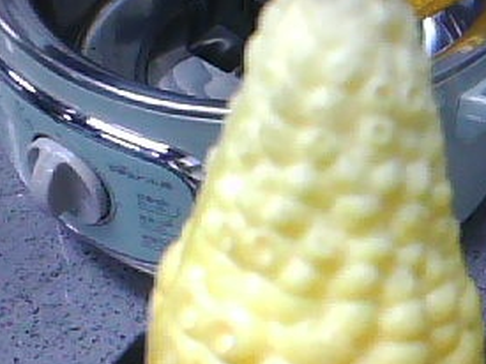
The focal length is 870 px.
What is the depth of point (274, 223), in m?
0.088
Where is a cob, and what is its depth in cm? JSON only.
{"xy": [315, 313], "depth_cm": 8.7}
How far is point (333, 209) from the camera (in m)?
0.087
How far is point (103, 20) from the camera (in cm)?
43.6
